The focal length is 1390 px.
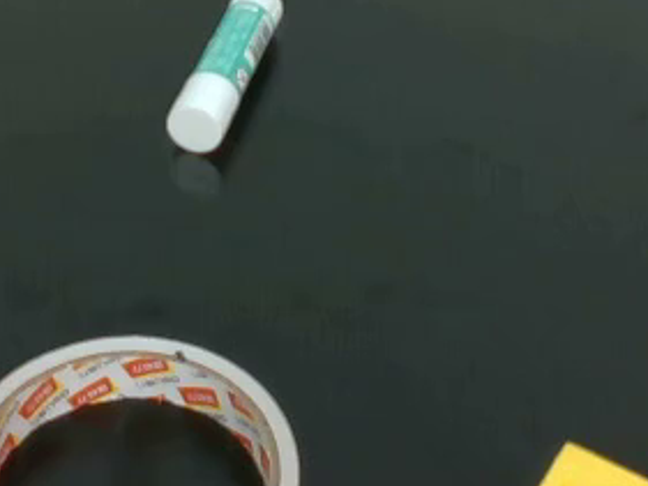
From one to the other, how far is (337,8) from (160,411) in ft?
0.726

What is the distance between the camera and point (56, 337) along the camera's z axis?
0.435 meters

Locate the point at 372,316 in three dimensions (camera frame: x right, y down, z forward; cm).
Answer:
(1.5, 2.4, 44.8)

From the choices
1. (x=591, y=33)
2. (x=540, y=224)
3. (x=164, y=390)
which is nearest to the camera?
(x=164, y=390)

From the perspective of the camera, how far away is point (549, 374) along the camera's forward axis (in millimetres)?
435

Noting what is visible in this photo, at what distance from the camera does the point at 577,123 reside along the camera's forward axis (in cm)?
52.2

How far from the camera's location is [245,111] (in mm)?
517

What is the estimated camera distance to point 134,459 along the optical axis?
1.311 ft

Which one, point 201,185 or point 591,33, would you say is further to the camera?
point 591,33

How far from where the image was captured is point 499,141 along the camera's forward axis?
1.681 feet

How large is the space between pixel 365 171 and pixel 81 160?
0.334ft

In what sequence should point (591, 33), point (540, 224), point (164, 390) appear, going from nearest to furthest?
point (164, 390) < point (540, 224) < point (591, 33)

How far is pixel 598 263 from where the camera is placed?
1.545 ft

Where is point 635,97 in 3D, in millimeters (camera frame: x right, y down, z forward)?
(118, -55, 536)

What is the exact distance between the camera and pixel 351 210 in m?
0.482

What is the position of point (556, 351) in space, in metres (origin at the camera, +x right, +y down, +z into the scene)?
(0.072, 0.034, 0.442)

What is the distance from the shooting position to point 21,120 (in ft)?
1.663

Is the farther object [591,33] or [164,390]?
[591,33]

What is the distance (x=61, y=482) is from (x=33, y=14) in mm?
230

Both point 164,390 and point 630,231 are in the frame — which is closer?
point 164,390

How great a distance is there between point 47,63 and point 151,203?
0.295 feet

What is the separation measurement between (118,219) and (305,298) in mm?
73
